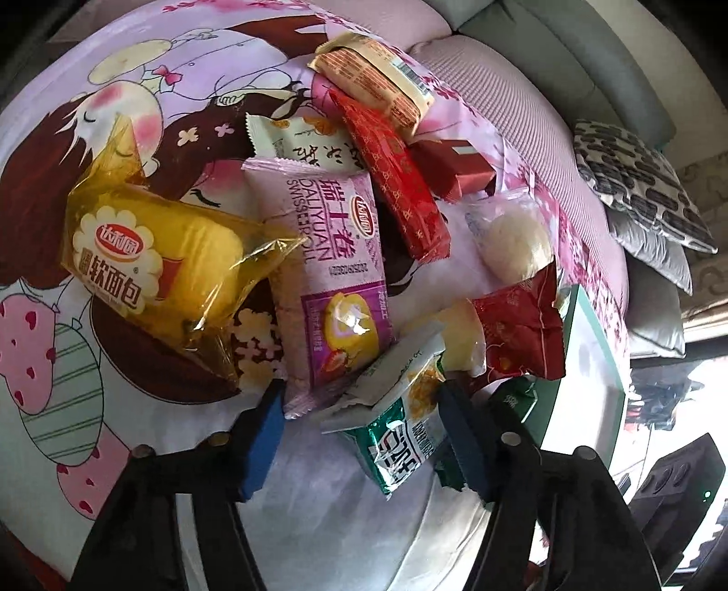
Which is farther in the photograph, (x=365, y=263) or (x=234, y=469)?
(x=365, y=263)

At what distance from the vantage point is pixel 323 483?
0.122 m

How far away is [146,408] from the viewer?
0.297ft

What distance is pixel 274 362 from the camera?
0.401ft

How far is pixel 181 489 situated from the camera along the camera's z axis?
52 mm

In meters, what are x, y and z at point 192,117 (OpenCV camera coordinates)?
(-0.099, -0.114, 0.110)

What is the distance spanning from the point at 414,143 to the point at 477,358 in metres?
0.145

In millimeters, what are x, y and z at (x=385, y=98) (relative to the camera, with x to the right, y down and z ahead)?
(16, -150, 153)

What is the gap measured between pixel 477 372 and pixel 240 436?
0.364 feet

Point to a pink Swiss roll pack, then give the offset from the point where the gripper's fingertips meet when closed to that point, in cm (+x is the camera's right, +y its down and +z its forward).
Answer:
(332, 282), offset (-1.1, -4.6, -2.7)

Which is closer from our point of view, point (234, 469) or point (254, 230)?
point (234, 469)

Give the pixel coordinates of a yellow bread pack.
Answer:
(159,268)

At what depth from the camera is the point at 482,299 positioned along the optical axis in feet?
0.466

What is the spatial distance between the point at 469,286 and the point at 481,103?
0.310 metres

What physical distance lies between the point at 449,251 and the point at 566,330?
0.465 feet

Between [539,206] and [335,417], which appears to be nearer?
[335,417]

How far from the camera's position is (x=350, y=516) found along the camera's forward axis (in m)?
0.124

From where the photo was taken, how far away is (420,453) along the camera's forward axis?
0.119m

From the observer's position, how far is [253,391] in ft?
0.379
